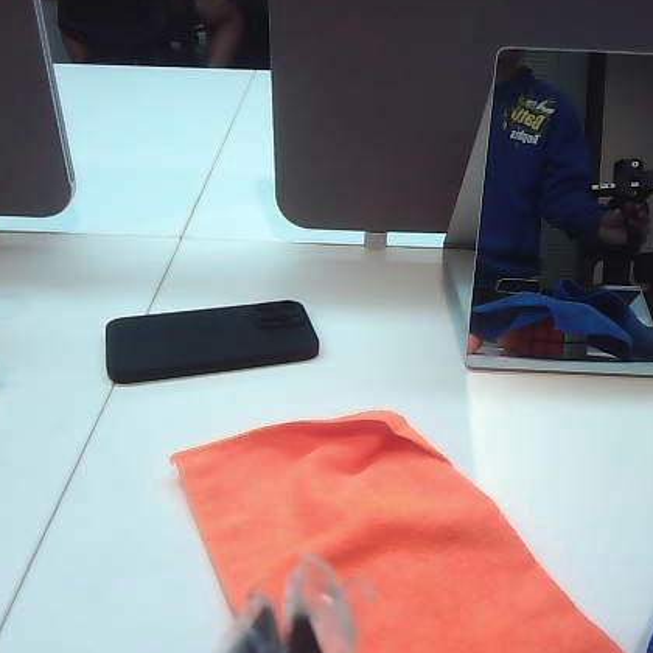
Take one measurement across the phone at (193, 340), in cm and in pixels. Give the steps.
Physical size: about 16.2 cm
Edges: (106, 352), (313, 326)
Size in the image = sqrt((313 - 106)^2 + (352 - 326)^2) = 209 px
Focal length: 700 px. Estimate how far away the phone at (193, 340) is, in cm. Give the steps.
Distance from the camera = focal length * physical size / size in the image = 700 * 16.2 / 209 = 54.3 cm
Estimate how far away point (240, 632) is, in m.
0.353
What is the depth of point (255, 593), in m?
0.362
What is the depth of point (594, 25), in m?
0.597
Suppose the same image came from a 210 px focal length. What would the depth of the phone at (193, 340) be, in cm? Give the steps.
Distance from the camera = focal length * physical size / size in the image = 210 * 16.2 / 209 = 16.3 cm
